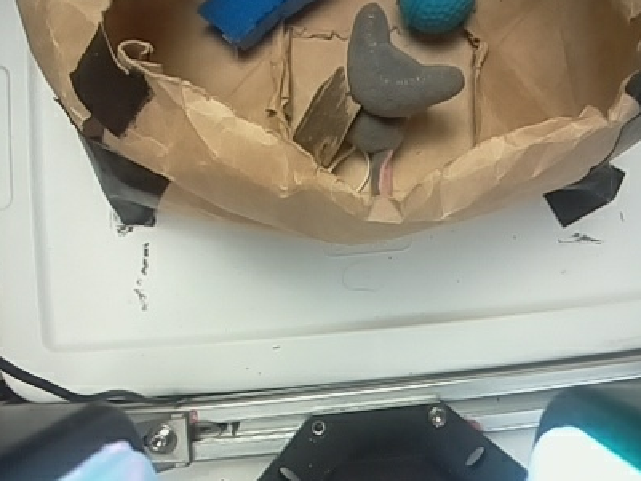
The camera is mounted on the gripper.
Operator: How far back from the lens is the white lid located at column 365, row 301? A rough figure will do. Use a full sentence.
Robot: From the viewpoint of this photo, the white lid located at column 365, row 301 is 278 millimetres away.
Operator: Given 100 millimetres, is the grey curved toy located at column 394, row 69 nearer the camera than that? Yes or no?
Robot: no
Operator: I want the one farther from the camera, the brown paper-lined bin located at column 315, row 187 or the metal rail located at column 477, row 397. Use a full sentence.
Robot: Between the brown paper-lined bin located at column 315, row 187 and the metal rail located at column 477, row 397, the object deeper in the scene is the metal rail.
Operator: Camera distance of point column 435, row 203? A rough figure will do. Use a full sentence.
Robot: Looking through the camera, point column 435, row 203 is about 168 millimetres away.
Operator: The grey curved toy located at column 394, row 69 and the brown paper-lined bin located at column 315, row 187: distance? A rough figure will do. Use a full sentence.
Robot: distance from the grey curved toy located at column 394, row 69 to the brown paper-lined bin located at column 315, row 187 is roughly 114 millimetres
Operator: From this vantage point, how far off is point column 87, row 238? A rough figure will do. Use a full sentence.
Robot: Point column 87, row 238 appears at a camera distance of 287 millimetres.
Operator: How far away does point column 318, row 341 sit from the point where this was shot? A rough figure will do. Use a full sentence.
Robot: In camera coordinates, point column 318, row 341 has a depth of 277 millimetres.
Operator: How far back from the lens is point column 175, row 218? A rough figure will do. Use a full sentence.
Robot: Measured from the camera, point column 175, row 218 is 285 millimetres away.
